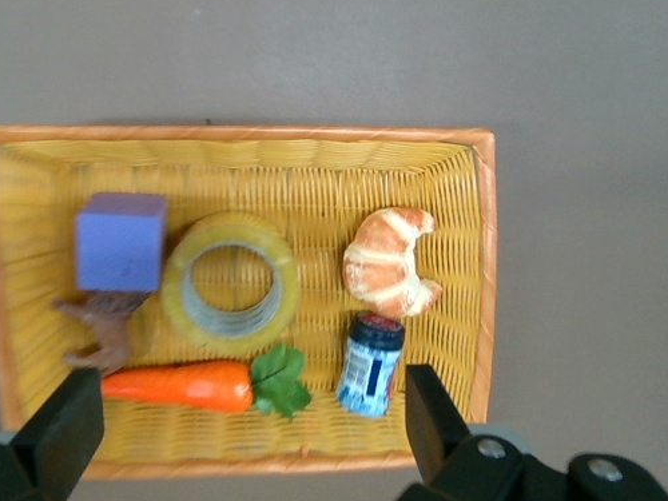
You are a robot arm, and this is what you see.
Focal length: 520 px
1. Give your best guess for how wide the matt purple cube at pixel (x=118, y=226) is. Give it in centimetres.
about 6.2 centimetres
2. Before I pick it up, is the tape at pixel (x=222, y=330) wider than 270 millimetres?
no
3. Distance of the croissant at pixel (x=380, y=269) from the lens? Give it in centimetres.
about 42.4 centimetres
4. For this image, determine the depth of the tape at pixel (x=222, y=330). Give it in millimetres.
about 434 millimetres
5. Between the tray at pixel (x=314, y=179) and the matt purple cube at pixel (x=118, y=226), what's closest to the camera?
the matt purple cube
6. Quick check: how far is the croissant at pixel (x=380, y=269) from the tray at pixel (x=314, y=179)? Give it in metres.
about 0.095 metres
